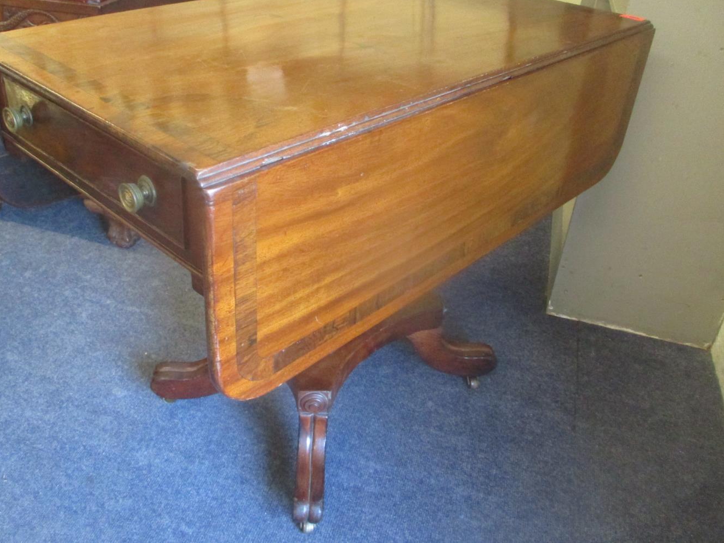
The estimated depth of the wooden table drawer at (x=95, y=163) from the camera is 1.60 m.
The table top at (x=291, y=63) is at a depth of 1.66 m.
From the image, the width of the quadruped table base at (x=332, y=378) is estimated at 0.63 m.
